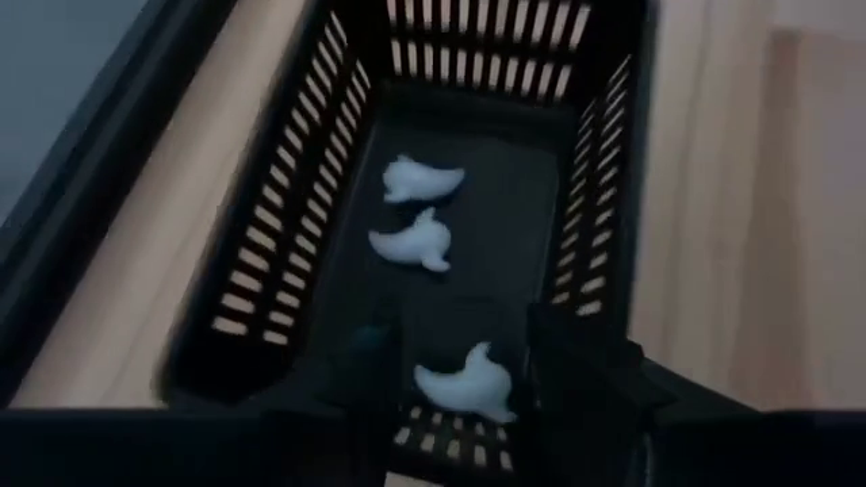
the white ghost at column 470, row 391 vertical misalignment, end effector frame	down: 4 centimetres
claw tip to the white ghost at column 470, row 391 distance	5 centimetres
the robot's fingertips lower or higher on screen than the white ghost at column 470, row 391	higher
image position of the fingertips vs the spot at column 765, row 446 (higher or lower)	higher
